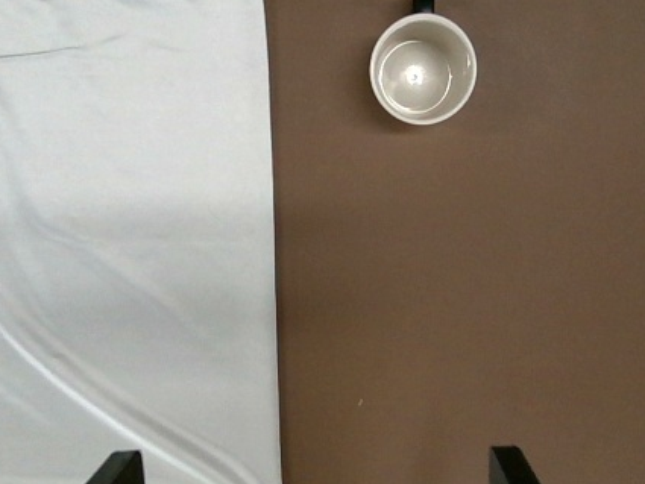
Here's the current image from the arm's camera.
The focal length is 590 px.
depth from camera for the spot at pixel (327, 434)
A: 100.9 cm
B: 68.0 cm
B
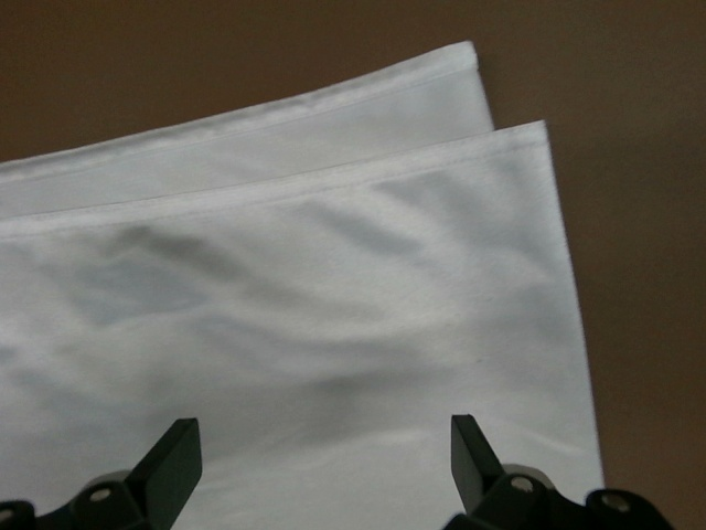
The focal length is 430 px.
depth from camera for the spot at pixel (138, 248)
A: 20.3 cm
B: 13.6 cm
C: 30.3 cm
A
